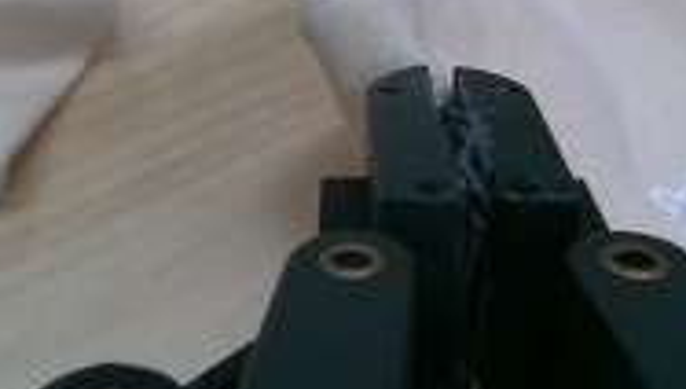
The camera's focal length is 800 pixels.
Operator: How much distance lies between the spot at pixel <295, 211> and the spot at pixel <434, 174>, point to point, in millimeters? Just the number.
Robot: 64
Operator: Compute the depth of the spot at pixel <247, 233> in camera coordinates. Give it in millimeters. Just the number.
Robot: 141
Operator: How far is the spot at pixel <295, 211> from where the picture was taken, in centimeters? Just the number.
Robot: 14.4
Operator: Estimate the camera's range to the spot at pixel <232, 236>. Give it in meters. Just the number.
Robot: 0.140
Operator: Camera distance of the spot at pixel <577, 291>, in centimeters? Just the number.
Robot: 7.1
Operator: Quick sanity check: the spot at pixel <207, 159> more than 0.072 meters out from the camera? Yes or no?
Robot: Yes
